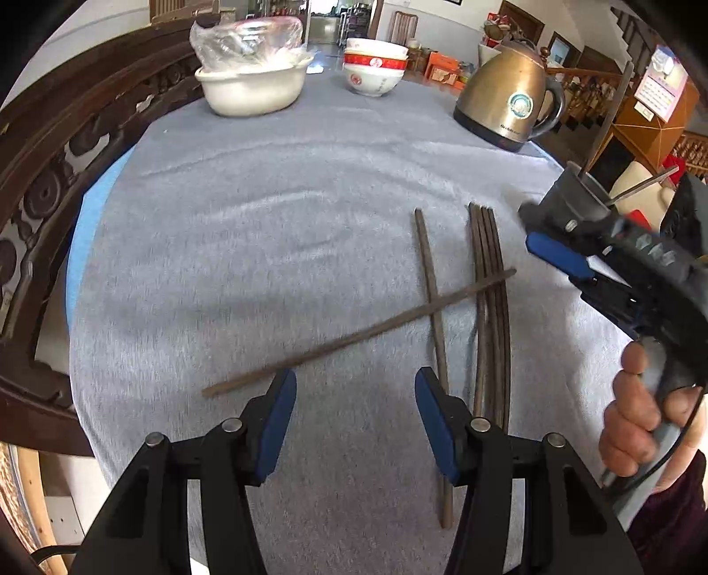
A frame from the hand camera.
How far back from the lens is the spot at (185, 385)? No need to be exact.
I'd say 5 inches.

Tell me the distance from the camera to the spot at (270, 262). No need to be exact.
Maybe 7 inches.

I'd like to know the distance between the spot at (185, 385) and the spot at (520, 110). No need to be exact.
Best guess: 22 inches.

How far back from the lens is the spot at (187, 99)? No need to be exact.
15 inches from the camera.

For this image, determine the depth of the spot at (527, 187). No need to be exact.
Somewhere near 13 inches.

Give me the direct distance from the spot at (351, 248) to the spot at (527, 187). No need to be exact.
13 inches or so.

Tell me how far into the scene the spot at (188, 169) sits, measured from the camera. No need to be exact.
Roughly 9 inches from the viewpoint.

